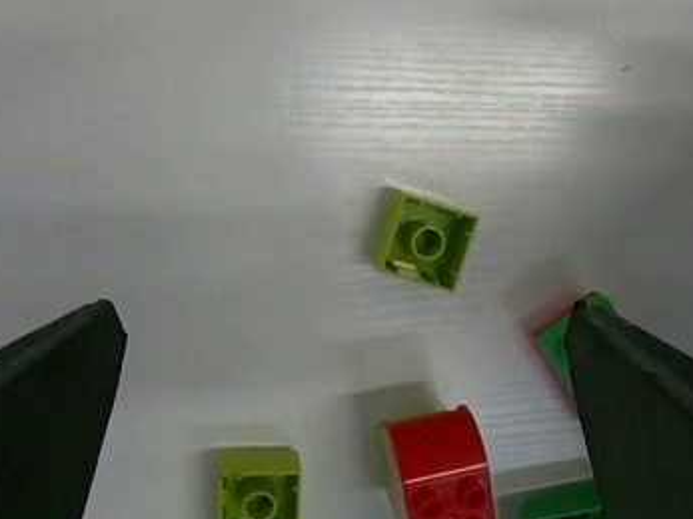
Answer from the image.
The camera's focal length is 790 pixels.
<question>Swiping on a touchscreen showing this image from the red lego at <438, 450> straight over to the green brick at <256, 476>, would the swipe go right or left?
[a] right
[b] left</question>
<answer>b</answer>
<question>To list the red lego at <438, 450> ahead of the green brick at <256, 476> when naming things across the image from one edge to the other, which edge, right or left, do you begin at?
[a] left
[b] right</question>
<answer>b</answer>
